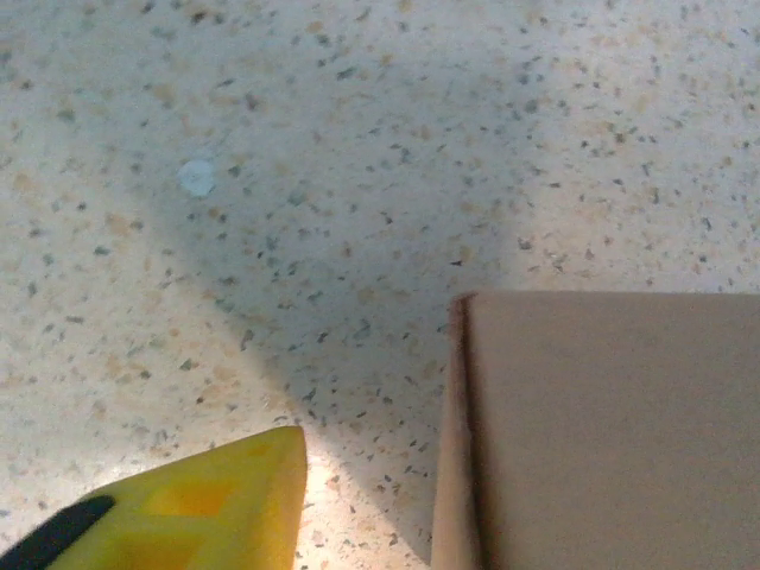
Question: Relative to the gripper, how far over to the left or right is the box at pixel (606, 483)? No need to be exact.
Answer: Close to 1 in right.

